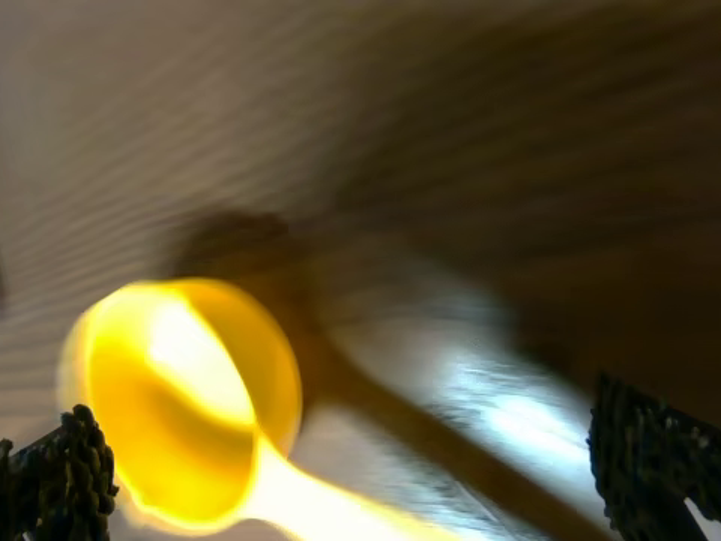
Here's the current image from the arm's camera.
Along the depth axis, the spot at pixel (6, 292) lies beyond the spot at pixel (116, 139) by 42 mm.
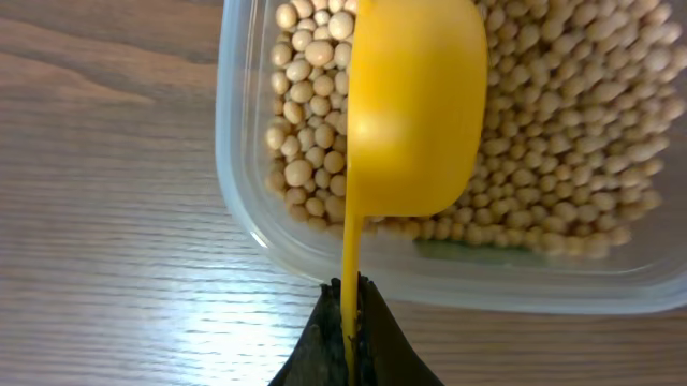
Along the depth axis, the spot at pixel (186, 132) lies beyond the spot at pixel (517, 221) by 41 mm.
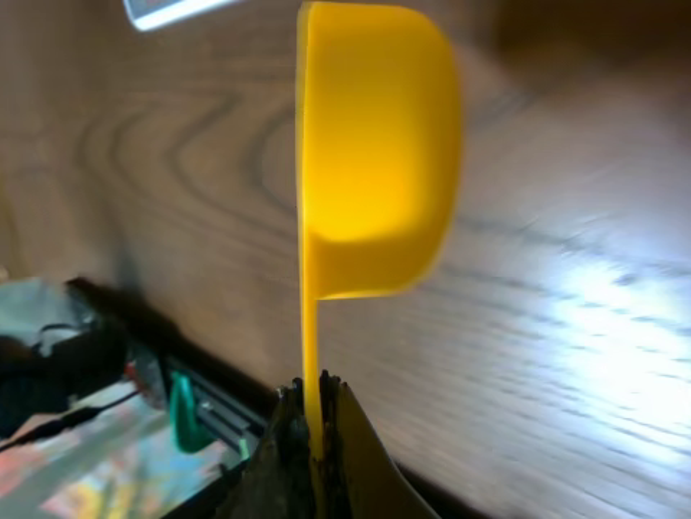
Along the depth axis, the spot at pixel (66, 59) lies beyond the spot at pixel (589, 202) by 259 mm.
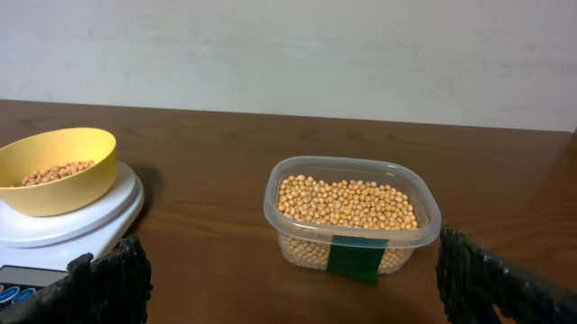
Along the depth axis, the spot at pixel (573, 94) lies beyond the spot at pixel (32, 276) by 318 mm.
